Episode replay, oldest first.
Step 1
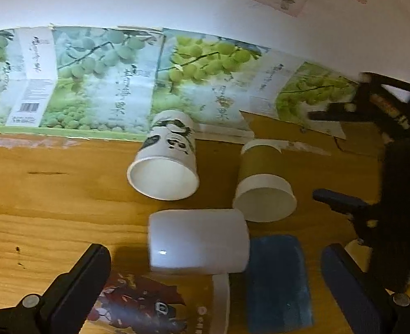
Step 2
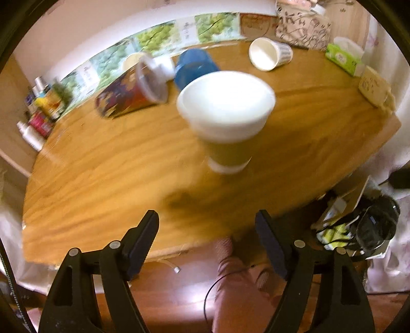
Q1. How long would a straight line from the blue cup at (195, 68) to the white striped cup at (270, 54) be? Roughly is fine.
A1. As the crow flies, the blue cup at (195, 68) to the white striped cup at (270, 54) is 6 inches.

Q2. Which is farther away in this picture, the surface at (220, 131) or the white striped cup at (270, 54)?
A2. Between the surface at (220, 131) and the white striped cup at (270, 54), the more distant from the lens is the white striped cup at (270, 54).

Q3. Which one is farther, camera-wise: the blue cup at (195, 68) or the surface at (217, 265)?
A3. For the blue cup at (195, 68) versus the surface at (217, 265), the deeper object is the surface at (217, 265).

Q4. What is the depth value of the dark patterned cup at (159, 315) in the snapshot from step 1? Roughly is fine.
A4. The range from the camera to the dark patterned cup at (159, 315) in the snapshot from step 1 is 6 inches.

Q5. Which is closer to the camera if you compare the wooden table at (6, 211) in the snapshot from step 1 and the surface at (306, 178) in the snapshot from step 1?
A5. Of the wooden table at (6, 211) in the snapshot from step 1 and the surface at (306, 178) in the snapshot from step 1, the camera is closer to the wooden table at (6, 211) in the snapshot from step 1.

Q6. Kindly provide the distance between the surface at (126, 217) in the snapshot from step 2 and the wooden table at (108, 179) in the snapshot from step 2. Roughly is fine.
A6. The vector from the surface at (126, 217) in the snapshot from step 2 to the wooden table at (108, 179) in the snapshot from step 2 has a length of 3 inches.

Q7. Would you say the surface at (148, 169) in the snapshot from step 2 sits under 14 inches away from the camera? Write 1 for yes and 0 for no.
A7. 1

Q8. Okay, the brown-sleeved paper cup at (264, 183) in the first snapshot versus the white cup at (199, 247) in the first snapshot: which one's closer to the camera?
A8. Between the white cup at (199, 247) in the first snapshot and the brown-sleeved paper cup at (264, 183) in the first snapshot, the nearer to the camera turns out to be the white cup.

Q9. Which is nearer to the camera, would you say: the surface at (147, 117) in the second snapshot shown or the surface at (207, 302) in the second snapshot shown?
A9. Between the surface at (147, 117) in the second snapshot shown and the surface at (207, 302) in the second snapshot shown, the lens is nearest to the surface at (147, 117) in the second snapshot shown.

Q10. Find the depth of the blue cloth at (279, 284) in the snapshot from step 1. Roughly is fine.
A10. Looking through the camera, the blue cloth at (279, 284) in the snapshot from step 1 is about 9 inches away.

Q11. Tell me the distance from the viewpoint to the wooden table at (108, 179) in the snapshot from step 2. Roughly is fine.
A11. In camera coordinates, the wooden table at (108, 179) in the snapshot from step 2 has a depth of 7 inches.

